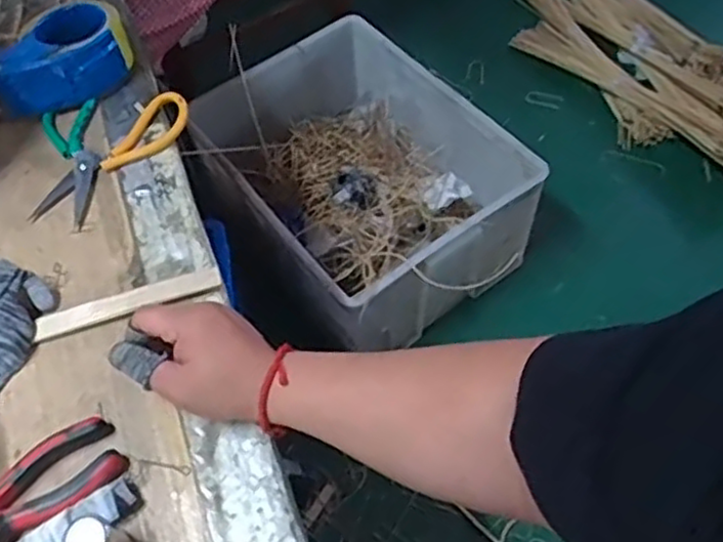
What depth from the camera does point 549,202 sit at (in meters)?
1.439

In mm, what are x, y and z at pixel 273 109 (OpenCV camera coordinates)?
(-163, -302, 1330)

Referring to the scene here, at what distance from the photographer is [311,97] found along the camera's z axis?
4.434 ft

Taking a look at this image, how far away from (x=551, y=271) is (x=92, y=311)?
1027 mm

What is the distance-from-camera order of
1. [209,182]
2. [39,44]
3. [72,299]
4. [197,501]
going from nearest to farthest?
[197,501] → [72,299] → [39,44] → [209,182]

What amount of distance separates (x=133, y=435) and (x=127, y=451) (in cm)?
1.2

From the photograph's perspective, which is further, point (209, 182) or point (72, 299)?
point (209, 182)

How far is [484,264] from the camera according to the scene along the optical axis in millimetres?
1216

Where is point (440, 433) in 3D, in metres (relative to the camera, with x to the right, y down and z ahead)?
(0.049, 0.102, 0.462)

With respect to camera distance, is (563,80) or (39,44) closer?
(39,44)

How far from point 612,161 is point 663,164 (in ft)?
0.314

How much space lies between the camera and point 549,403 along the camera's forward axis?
419 millimetres

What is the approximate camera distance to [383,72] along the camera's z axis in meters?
1.310

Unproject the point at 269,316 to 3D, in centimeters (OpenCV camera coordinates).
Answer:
(-16.6, 8.1, 130.2)

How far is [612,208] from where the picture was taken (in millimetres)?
1433

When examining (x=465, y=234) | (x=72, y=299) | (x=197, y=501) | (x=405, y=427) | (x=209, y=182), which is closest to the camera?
(x=405, y=427)

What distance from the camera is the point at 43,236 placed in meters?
0.655

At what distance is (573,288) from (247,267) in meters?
0.636

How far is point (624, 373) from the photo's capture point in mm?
375

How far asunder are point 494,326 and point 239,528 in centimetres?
91.3

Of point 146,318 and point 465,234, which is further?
point 465,234

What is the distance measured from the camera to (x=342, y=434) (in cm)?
50.1

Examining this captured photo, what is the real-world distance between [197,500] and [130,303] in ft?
0.573
